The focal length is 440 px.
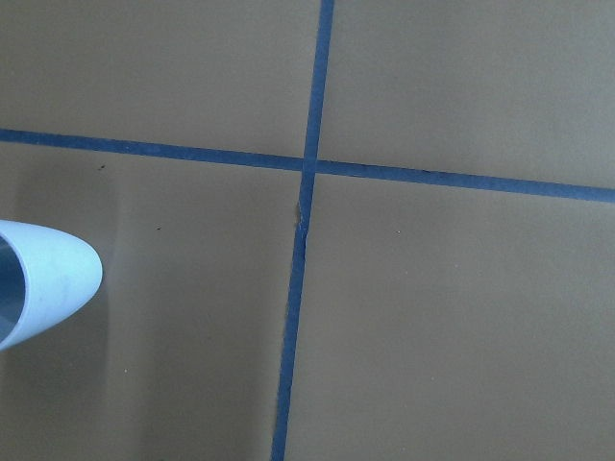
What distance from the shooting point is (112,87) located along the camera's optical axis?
1.124ft

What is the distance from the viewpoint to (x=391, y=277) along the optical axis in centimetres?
33.6

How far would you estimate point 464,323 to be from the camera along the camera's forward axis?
335 mm

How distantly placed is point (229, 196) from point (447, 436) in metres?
0.24

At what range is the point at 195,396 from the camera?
1.114ft

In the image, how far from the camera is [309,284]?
1.109ft

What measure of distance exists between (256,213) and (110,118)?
135mm

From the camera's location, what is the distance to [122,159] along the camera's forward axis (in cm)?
34.2

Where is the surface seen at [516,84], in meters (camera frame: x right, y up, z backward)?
(0.157, 0.109, -0.335)

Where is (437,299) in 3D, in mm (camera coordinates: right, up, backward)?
(97, -53, -335)

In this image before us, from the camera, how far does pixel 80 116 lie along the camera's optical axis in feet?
1.13

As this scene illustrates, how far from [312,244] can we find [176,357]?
0.446 ft

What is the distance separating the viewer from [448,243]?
335 mm

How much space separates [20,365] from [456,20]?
1.401 ft

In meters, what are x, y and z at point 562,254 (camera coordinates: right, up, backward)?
(0.191, -0.019, -0.333)

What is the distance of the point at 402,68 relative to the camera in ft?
1.11

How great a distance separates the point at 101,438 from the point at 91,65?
11.34 inches

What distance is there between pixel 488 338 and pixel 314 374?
13.4 cm
